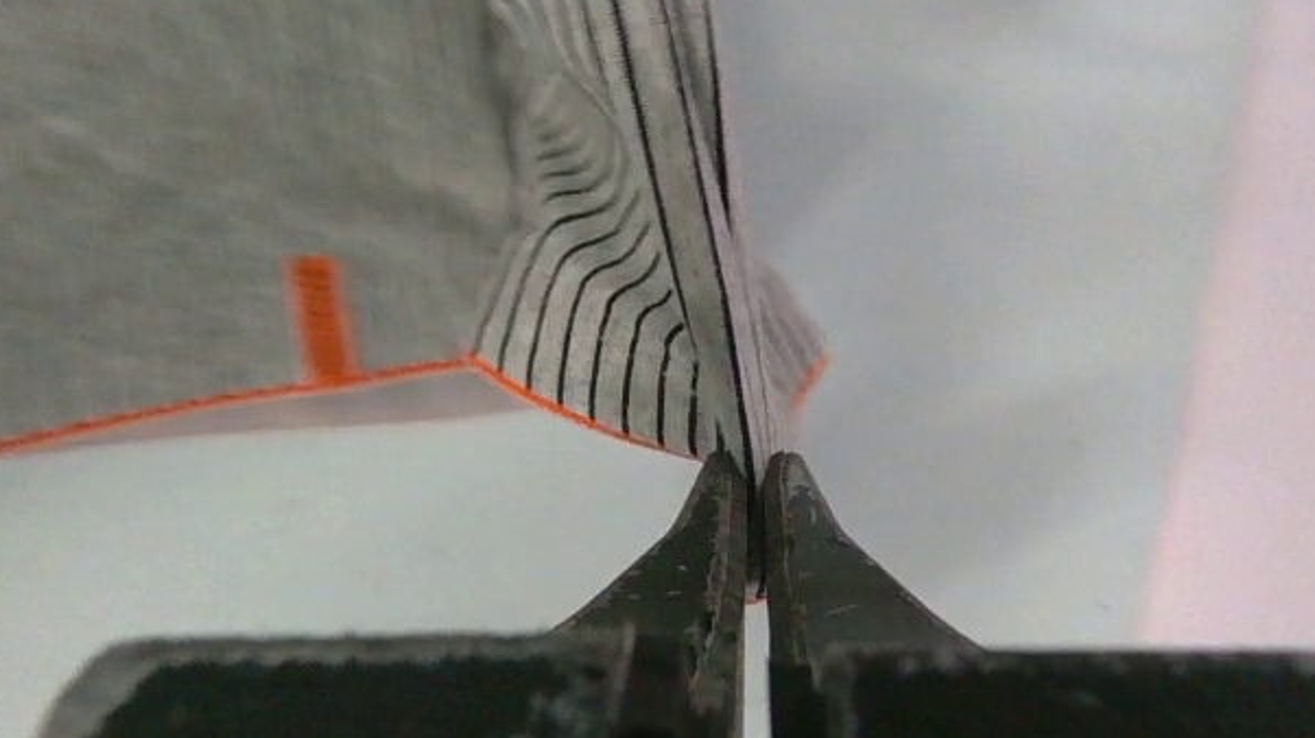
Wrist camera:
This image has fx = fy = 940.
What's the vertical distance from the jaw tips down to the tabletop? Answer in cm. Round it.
11 cm
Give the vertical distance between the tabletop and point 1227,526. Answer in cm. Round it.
4 cm
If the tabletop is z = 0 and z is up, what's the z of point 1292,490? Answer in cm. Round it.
7 cm
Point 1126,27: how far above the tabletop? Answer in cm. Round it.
0 cm
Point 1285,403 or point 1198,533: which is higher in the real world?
point 1285,403
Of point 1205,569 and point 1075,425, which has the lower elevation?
point 1075,425
